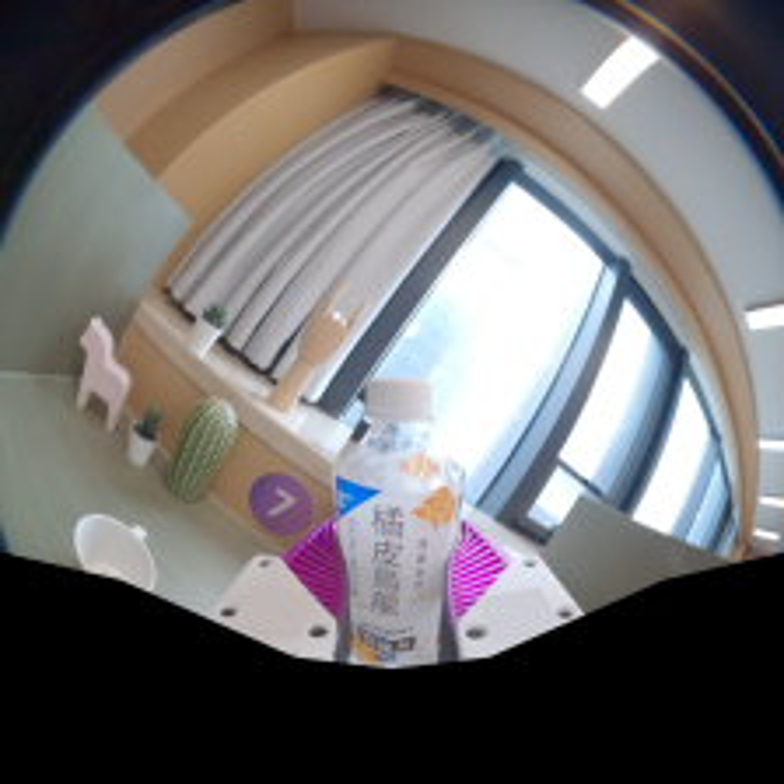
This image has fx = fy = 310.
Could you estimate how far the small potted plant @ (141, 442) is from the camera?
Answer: The z-distance from the camera to the small potted plant @ (141, 442) is 359 millimetres.
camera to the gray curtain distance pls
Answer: Relative to the camera, the gray curtain sits at a depth of 788 millimetres.
